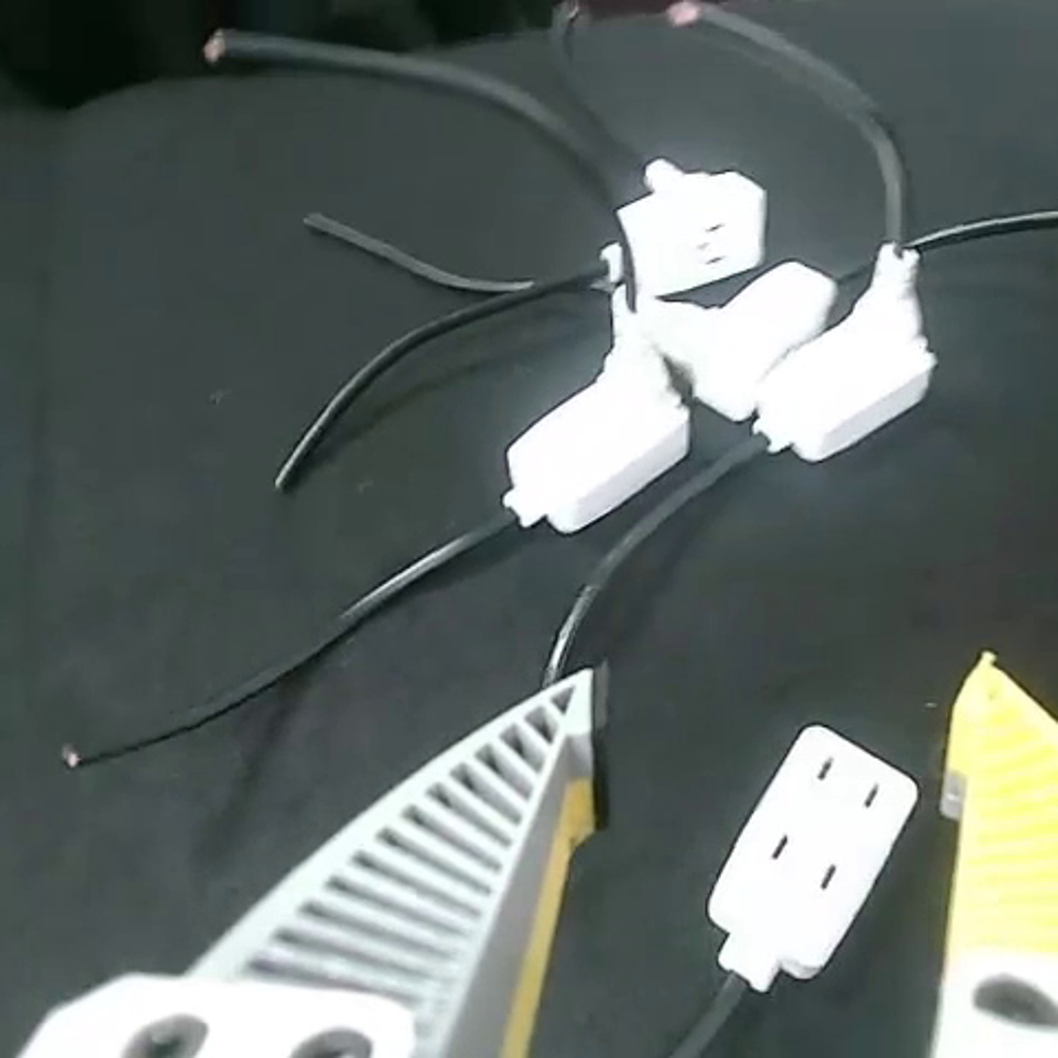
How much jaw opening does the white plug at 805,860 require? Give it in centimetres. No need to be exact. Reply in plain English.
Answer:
To grasp the white plug at 805,860, the gripper must open about 3 cm.
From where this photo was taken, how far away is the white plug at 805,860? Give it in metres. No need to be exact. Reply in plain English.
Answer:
The distance between the lens and the white plug at 805,860 is 0.22 m.
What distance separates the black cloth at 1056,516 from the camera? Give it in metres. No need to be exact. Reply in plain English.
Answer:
In this image, the depth of the black cloth at 1056,516 is roughly 0.29 m.
